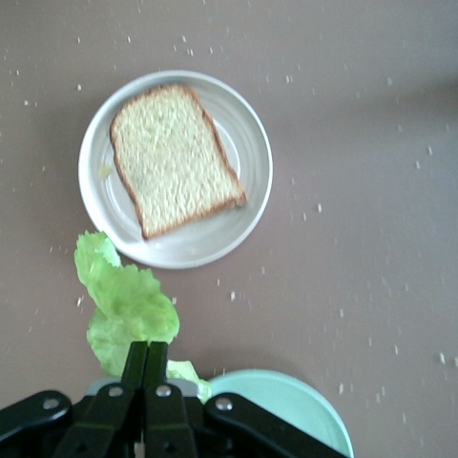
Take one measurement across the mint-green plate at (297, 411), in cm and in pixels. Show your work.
Physical span ≈ 13.1 cm
Edge pixels: (226, 373), (346, 428)
Span in the image = √((346 − 226)² + (428 − 373)²) = 132 px
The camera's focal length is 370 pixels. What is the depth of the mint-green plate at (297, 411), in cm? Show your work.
Distance = focal length × physical span / span in the image = 370 × 13.1 / 132 = 36.7 cm
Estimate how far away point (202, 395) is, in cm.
21.3
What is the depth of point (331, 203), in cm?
38.5
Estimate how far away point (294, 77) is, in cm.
38.3
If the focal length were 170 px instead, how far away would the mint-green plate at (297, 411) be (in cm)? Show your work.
Distance = focal length × physical span / span in the image = 170 × 13.1 / 132 = 16.9 cm
